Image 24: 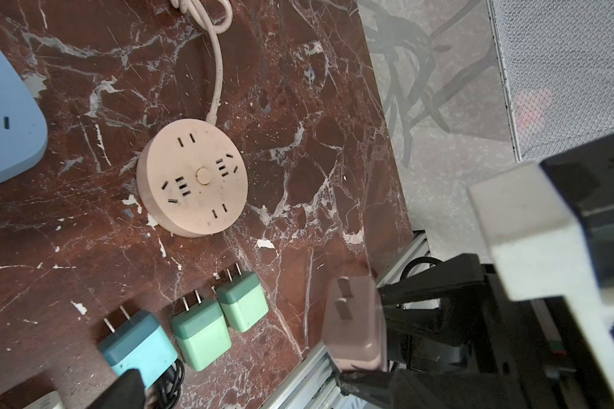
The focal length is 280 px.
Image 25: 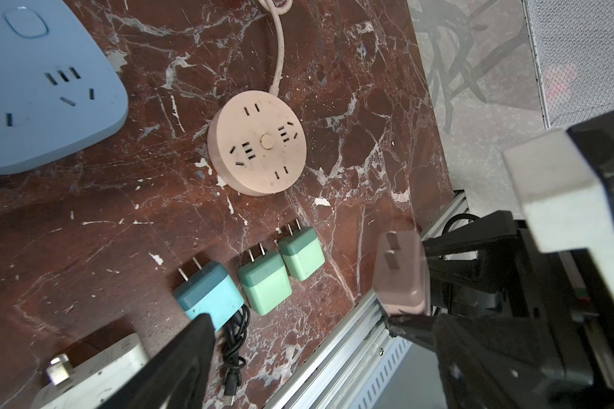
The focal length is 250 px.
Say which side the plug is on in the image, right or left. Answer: left
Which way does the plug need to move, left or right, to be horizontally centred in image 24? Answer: right
